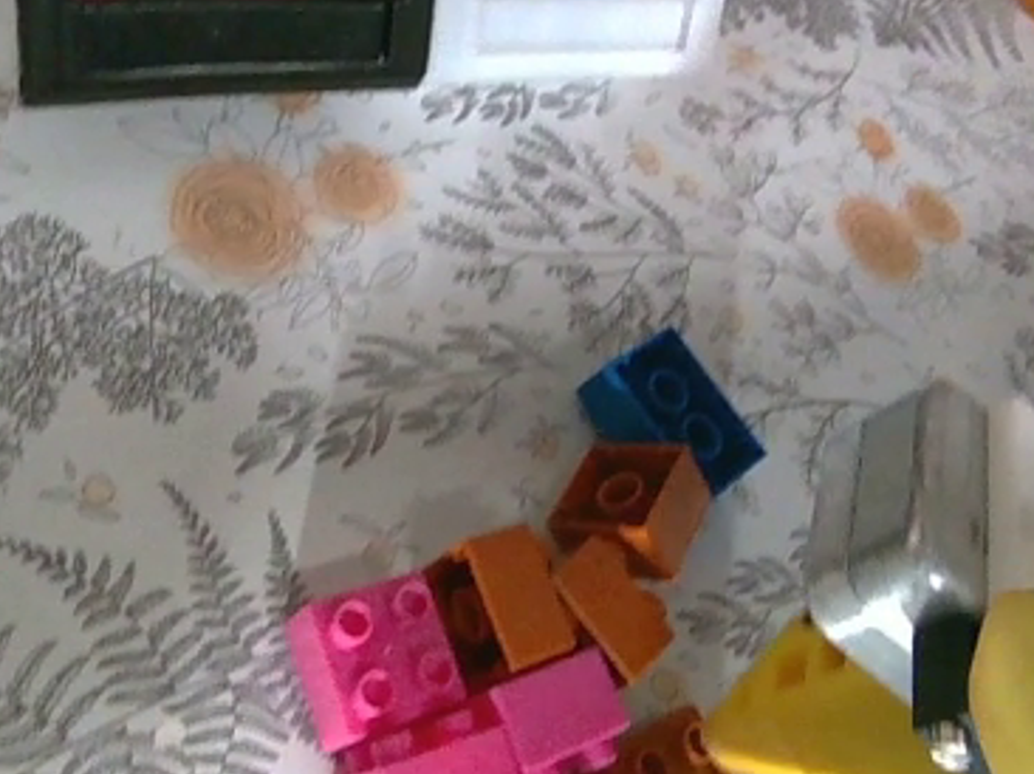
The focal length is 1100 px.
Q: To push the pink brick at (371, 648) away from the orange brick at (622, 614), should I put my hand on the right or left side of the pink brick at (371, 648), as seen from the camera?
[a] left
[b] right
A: [b] right
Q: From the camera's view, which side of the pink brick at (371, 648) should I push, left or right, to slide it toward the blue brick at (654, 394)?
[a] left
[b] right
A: [a] left
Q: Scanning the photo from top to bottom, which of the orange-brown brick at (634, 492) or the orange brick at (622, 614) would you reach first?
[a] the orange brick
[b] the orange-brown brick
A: [b] the orange-brown brick
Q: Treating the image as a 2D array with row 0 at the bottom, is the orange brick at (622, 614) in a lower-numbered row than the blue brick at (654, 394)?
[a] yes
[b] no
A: [a] yes
